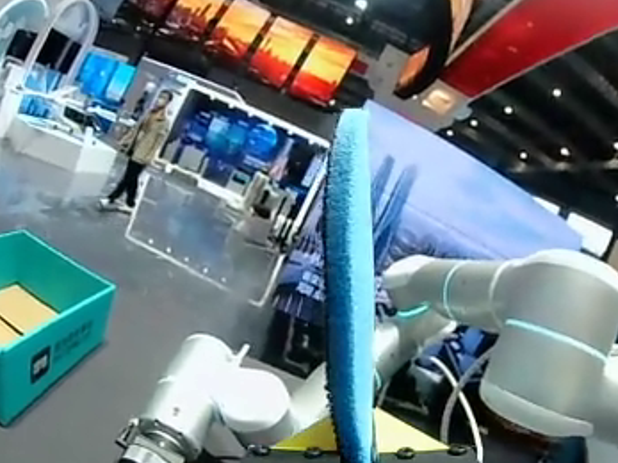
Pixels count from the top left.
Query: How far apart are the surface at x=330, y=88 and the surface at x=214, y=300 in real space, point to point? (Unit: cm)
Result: 545 cm
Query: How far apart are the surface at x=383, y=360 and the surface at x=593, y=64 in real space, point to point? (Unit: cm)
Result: 680 cm
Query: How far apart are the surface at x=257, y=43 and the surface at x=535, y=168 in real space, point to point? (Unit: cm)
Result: 637 cm
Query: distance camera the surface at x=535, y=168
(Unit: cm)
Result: 685 cm
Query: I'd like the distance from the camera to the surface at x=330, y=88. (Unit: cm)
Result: 727 cm
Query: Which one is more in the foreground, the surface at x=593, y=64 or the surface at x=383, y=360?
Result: the surface at x=383, y=360
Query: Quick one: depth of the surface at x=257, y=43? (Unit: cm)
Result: 716 cm
